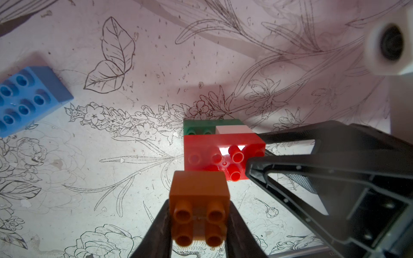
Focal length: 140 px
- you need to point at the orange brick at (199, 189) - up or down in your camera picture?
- up
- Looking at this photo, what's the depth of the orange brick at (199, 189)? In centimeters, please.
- approx. 7.6 cm
